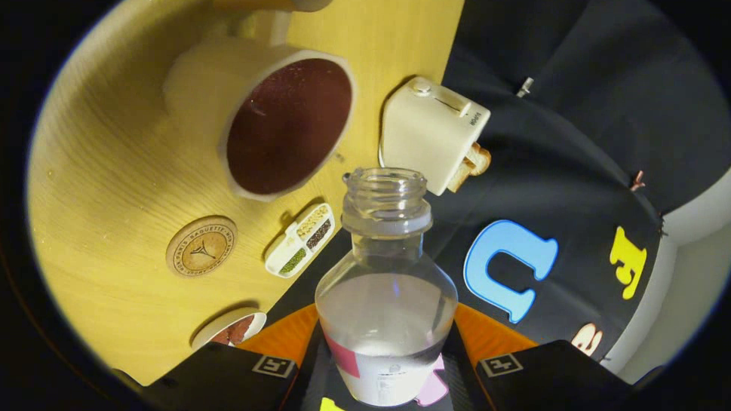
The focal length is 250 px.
Please tell me the depth of the surface at column 479, row 228 as seen from the camera. around 675 millimetres
Please compare the cream-white boxy toaster at column 429, row 132 and the round tan wooden coaster at column 201, row 246 and say which is nearer to the camera. the round tan wooden coaster
Tell me the distance from the camera to the surface at column 522, row 317. around 572 millimetres
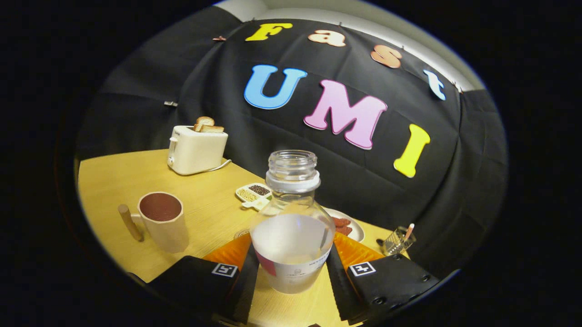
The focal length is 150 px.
Please tell me the depth of the open bottle at column 293, row 218 as seen from the camera. around 92 millimetres
Please compare the toaster at column 196, row 149 and the surface at column 274, row 156 and say which is nearer to the camera. the surface at column 274, row 156
Tell me the distance from the camera to the surface at column 326, row 227. around 95 millimetres
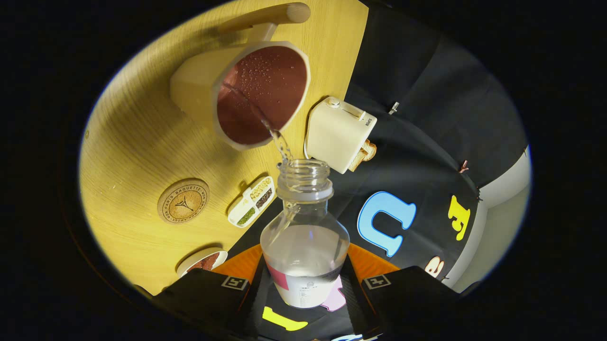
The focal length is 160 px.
Please tell me the depth of the surface at column 433, row 163 as seen from the camera. around 790 millimetres
Please compare the round cork coaster at column 183, row 201 and the cream toaster at column 339, row 132 and say which is nearer to the camera. the round cork coaster
Tell me the distance from the camera to the cream cup at column 258, row 92. around 114 millimetres
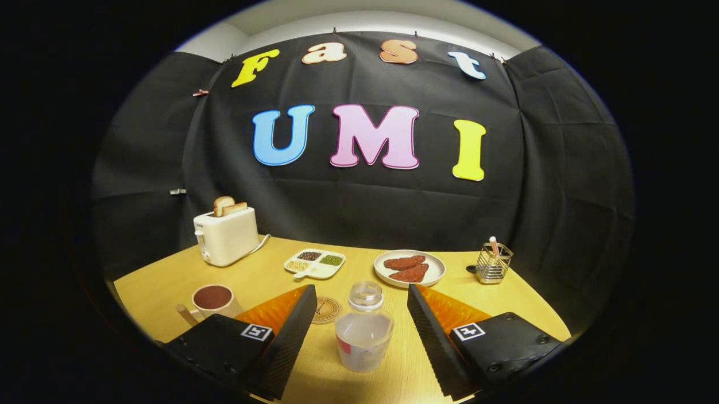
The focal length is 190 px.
Please tell me the depth of the surface at column 419, row 155 as seen from the camera. around 694 millimetres
Please compare the surface at column 234, row 177 and the round brown coaster at column 327, row 309 and say which is nearer to the camera. the round brown coaster at column 327, row 309
Tell me the distance from the camera to the white toaster at column 225, row 234. around 435 millimetres
